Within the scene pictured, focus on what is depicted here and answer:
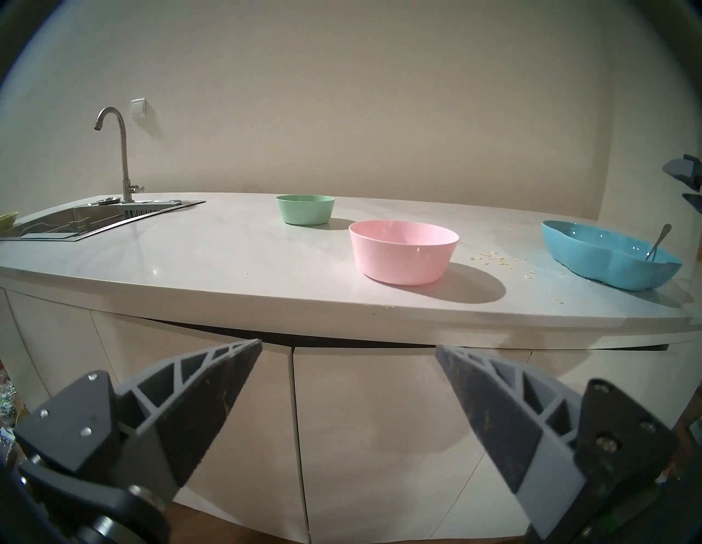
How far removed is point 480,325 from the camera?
23.7 centimetres

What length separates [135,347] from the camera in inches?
11.45

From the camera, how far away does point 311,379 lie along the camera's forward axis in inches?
10.74

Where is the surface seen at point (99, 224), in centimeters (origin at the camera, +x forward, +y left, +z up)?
(52.8, 58.0, 10.6)

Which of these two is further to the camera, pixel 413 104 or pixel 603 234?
pixel 413 104

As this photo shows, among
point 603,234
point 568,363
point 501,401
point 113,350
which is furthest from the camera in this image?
point 603,234

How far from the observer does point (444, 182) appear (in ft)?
3.573

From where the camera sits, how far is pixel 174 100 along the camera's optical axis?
0.982 metres

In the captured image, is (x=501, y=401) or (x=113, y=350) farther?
(x=113, y=350)

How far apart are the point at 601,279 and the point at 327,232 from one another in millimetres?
409

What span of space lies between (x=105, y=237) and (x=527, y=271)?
26.83 inches

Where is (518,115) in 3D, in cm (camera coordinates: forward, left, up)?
(97.0, -69.3, 63.4)

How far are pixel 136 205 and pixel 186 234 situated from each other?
43.5cm

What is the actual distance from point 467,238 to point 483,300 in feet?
0.842

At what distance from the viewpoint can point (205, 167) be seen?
1.093 meters

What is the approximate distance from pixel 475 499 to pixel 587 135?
1.435 m

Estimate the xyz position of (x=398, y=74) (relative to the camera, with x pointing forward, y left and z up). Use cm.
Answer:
(93.8, -18.9, 74.8)

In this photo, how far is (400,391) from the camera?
270 millimetres

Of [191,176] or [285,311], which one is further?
[191,176]

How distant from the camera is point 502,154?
1.035 meters

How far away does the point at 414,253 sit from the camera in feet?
0.826

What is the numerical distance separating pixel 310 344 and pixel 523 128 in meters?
1.241

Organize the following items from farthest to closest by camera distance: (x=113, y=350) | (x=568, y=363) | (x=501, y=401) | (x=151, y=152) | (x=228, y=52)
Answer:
(x=151, y=152), (x=228, y=52), (x=113, y=350), (x=568, y=363), (x=501, y=401)
